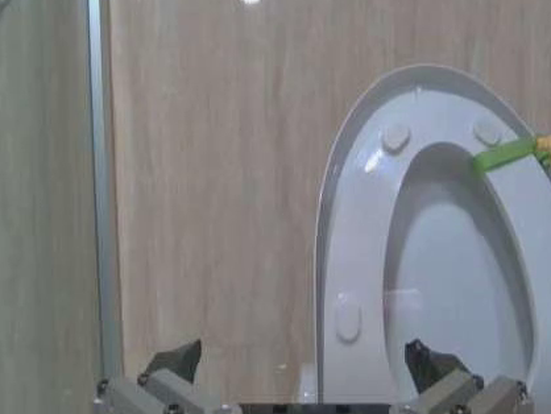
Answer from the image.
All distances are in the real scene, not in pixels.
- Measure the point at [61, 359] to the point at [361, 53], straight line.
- 29.9in
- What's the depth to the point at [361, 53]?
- 36.9in
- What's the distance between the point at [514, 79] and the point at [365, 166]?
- 20.1in
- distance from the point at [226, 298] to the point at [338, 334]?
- 16.0in
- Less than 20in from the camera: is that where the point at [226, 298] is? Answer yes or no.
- no
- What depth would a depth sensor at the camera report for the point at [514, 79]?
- 36.7in
